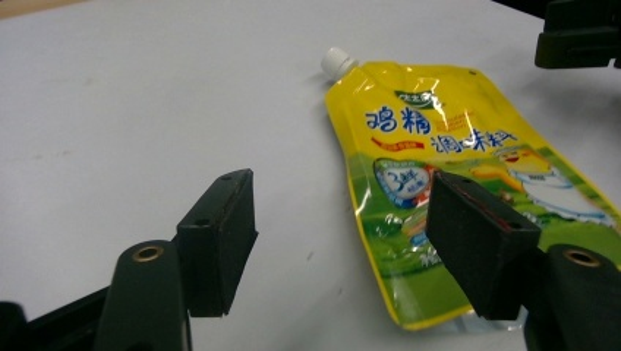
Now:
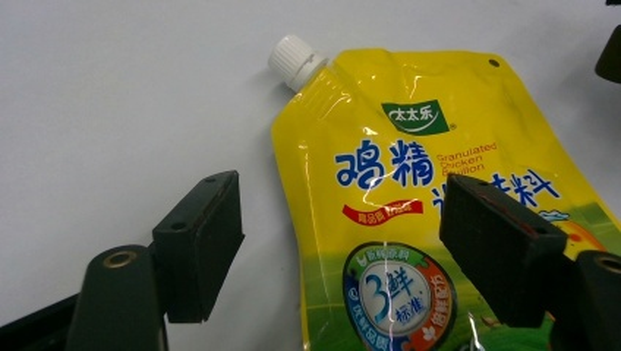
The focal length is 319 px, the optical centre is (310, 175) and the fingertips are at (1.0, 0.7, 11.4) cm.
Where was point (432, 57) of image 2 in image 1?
[429, 68]
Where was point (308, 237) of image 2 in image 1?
[350, 145]
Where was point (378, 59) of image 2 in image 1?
[391, 67]
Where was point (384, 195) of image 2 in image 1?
[397, 136]
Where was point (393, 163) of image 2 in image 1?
[403, 119]
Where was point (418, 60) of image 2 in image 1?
[418, 69]
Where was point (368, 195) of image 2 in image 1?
[387, 135]
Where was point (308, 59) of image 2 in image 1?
[346, 59]
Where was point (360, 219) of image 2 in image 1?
[382, 146]
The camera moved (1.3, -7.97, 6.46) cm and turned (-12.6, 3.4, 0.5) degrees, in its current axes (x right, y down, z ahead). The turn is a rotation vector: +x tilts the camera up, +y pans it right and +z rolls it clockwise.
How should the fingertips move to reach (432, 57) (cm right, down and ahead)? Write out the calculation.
Same point in image 1: (429, 68)
Lens distortion: small
Without the rotation = (429, 68) rotated by (12.6, -3.4, -0.5) degrees = (418, -15)
Shift in y = -15 − 57 = -72 px
Pixels from centre = -15 − 175 = -190 px
Depth = (focal length × move down − pixels from centre × move ahead) / shift = (319 × (-7.97) − (-190) × 6.46) / (-72) = (-2542.43 − (-1227.4)) / (-72) = -1315.03 / (-72) = 18.3 cm
Right of the camera = (x − centre x) × depth / focal length = (432 − 310) × 18.3 / 319 = 7.0 cm
Down from the camera = (y − centre y) × depth / focal length = (57 − 175) × 18.3 / 319 = -6.8 cm
Offset = (right, down, depth) − fingertips = (7.0, -6.8, 18.3) − (1.0, 0.7, 11.4) = (6.0, -7.5, 6.9) cm
Is that point where the fingertips would close? no
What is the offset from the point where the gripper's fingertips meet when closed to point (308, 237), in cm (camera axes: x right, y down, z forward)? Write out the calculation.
Same point in image 1: (350, 145)
Lens distortion: small
Without the rotation = (350, 145) rotated by (12.6, -3.4, -0.5) degrees = (332, 72)
Shift in y = 72 − 237 = -165 px
Pixels from centre = 72 − 175 = -103 px
Depth = (focal length × move down − pixels from centre × move ahead) / shift = (319 × (-7.97) − (-103) × 6.46) / (-165) = (-2542.43 − (-665.38)) / (-165) = -1877.05 / (-165) = 11.4 cm
Right of the camera = (x − centre x) × depth / focal length = (308 − 310) × 11.4 / 319 = -0.1 cm
Down from the camera = (y − centre y) × depth / focal length = (237 − 175) × 11.4 / 319 = 2.2 cm
Offset = (right, down, depth) − fingertips = (-0.1, 2.2, 11.4) − (1.0, 0.7, 11.4) = (-1.1, 1.5, 0.0) cm
Is that point where the fingertips would close? maybe
